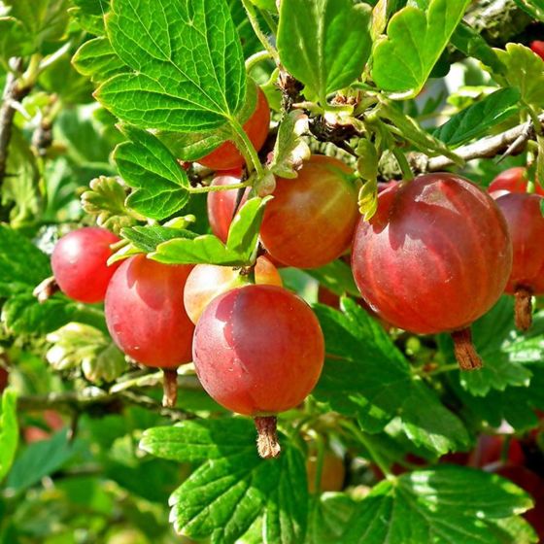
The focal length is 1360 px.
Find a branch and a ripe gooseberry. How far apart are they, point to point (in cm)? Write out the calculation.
Branch: at (97, 403), depth ≈ 27.5 cm
Ripe gooseberry: at (433, 258), depth ≈ 15.7 cm
Gap in the image plane ≈ 6.1 cm
Depth gap = 27.5 - 15.7 = 11.8 cm
Straight-line distance = sqrt(gap in the image plane^2 + depth gap^2) = sqrt(6.1^2 + 11.8^2) = 13.3 cm
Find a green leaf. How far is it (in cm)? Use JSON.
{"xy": [435, 508], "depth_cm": 20.9}
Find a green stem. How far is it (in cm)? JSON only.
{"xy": [221, 187], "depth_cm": 16.6}
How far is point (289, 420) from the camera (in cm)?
23.0
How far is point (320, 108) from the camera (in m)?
0.163
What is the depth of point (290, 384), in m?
0.161
